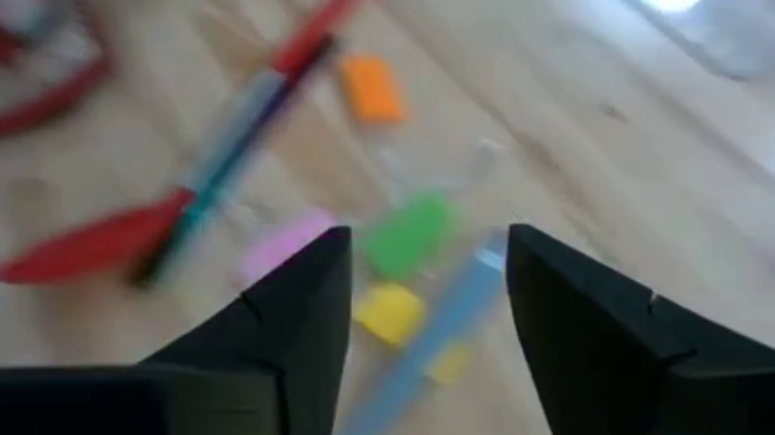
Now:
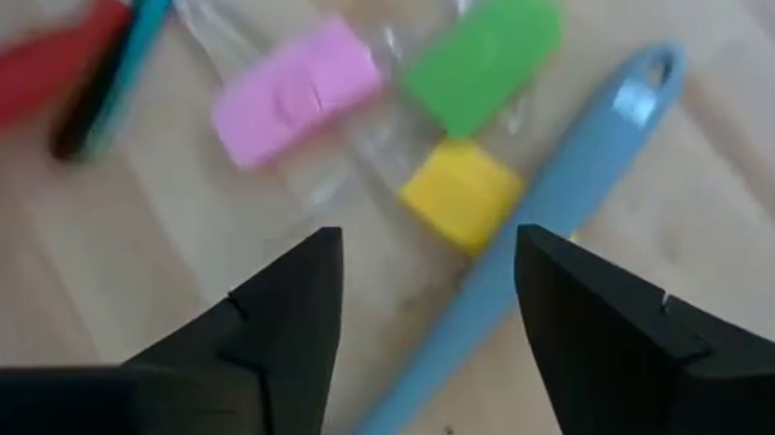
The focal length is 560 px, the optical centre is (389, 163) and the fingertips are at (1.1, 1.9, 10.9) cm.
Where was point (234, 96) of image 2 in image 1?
[253, 251]
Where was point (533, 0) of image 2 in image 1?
[438, 204]
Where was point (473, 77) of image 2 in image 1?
[401, 244]
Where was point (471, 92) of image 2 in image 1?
[399, 253]
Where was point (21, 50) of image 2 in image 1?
[117, 218]
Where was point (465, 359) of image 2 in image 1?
[393, 422]
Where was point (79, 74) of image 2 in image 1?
[153, 236]
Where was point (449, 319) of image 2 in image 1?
[383, 393]
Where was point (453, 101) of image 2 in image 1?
[388, 258]
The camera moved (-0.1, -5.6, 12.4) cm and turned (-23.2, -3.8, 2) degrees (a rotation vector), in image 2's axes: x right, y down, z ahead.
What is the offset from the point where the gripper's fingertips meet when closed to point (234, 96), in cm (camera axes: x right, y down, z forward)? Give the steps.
Same point in image 1: (253, 251)
Lens distortion: small
Corrected for the turn = (253, 251) rotated by (23.2, 3.8, -2) degrees = (289, 25)
Disparity in y = 25 - 96 = -71 px
Pixels from centre = 25 - 163 = -138 px
Depth = (focal length × move down - pixels from centre × move ahead) / disparity = (560 × (-5.6) - (-138) × 12.4) / (-71) = (-3136 - (-1711.2)) / (-71) = -1424.8 / (-71) = 20.1 cm
Right of the camera = (x - centre x) × depth / focal length = (234 - 389) × 20.1 / 560 = -5.6 cm
Down from the camera = (y - centre y) × depth / focal length = (96 - 163) × 20.1 / 560 = -2.4 cm
Offset = (right, down, depth) - fingertips = (-5.6, -2.4, 20.1) - (1.1, 1.9, 10.9) = (-6.7, -4.3, 9.2) cm
Between the fingers? no
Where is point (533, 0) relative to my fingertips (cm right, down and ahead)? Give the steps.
Same point in image 1: (438, 204)
Lens distortion: small
Corrected for the turn = (438, 204) rotated by (23.2, 3.8, -2) degrees = (477, -33)
Disparity in x = 477 - 533 = -56 px
Pixels from centre = 477 - 389 = 88 px
Depth = (focal length × move right - pixels from centre × move ahead) / disparity = (560 × (-0.1) - 88 × 12.4) / (-56) = (-56 - 1091.2) / (-56) = -1147.2 / (-56) = 20.5 cm
Right of the camera = (x - centre x) × depth / focal length = (533 - 389) × 20.5 / 560 = 5.3 cm
Down from the camera = (y - centre y) × depth / focal length = (0 - 163) × 20.5 / 560 = -6.0 cm
Offset = (right, down, depth) - fingertips = (5.3, -6.0, 20.5) - (1.1, 1.9, 10.9) = (4.2, -7.9, 9.6) cm
Between the fingers? no
